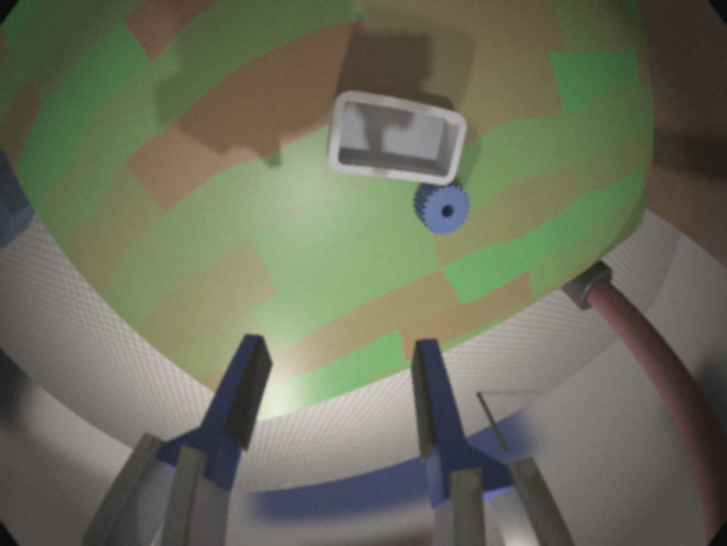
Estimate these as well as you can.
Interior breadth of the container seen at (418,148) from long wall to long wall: 0.042 m
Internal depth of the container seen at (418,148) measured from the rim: 0.025 m
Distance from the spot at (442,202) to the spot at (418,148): 0.045 m
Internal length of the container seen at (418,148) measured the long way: 0.078 m
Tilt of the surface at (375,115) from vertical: 90°
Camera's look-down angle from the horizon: 54°
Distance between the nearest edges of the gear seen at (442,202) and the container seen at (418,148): 0.004 m
